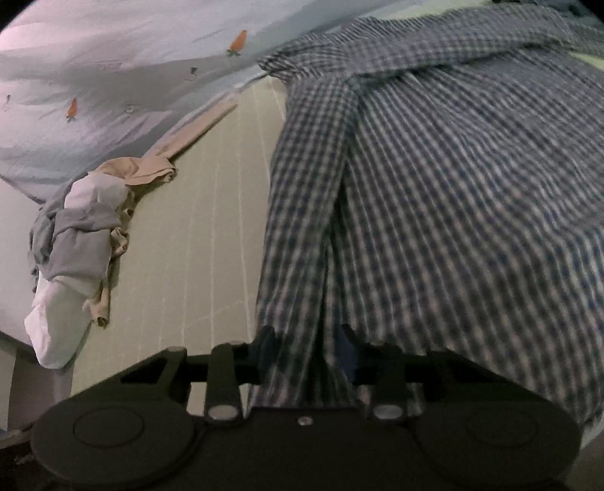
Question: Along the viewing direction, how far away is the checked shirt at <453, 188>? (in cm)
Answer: 17 cm

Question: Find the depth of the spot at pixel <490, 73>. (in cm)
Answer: 21 cm

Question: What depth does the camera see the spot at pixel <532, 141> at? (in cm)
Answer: 15 cm

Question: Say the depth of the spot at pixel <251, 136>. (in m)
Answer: 0.38 m

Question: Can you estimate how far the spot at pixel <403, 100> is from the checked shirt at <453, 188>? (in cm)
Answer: 13 cm

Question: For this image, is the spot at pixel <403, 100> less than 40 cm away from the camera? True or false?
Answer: true

